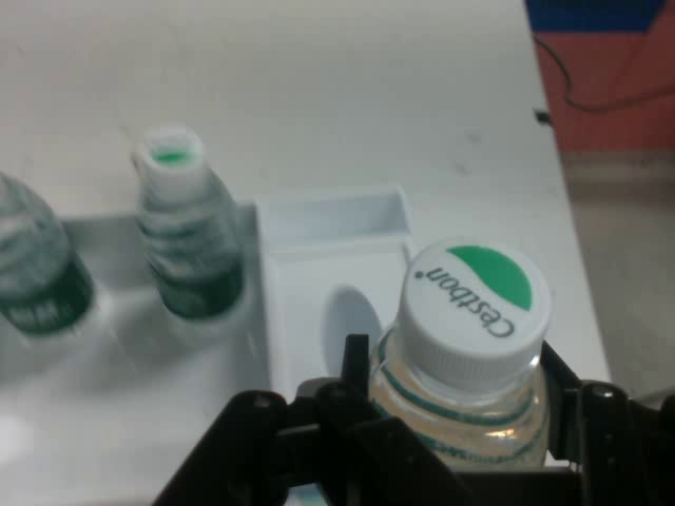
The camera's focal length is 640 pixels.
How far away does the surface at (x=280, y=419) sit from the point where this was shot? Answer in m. 0.129 m
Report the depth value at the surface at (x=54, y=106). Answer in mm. 580 mm
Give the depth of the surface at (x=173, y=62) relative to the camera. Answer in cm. 61.6 cm
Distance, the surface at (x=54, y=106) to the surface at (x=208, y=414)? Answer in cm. 32.4 cm
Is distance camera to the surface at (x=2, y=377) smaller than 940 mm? yes
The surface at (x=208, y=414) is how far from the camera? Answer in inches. 17.5 in
